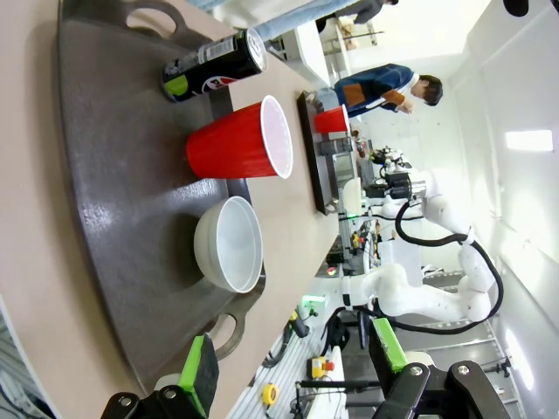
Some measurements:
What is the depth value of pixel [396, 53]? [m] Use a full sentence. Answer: Pixel [396, 53] lies at roughly 3.749 meters from the camera.
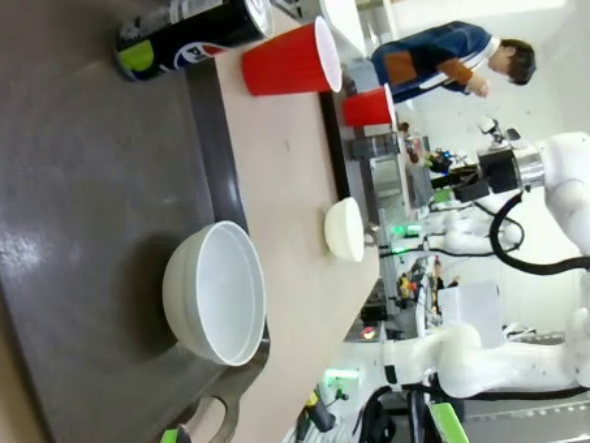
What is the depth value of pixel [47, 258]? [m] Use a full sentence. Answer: Pixel [47, 258] lies at roughly 0.250 meters from the camera.
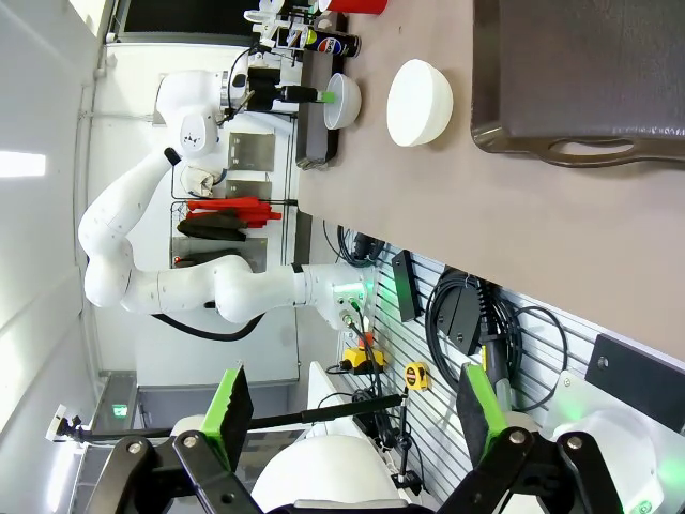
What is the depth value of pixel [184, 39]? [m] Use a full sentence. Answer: Pixel [184, 39] lies at roughly 3.627 meters from the camera.
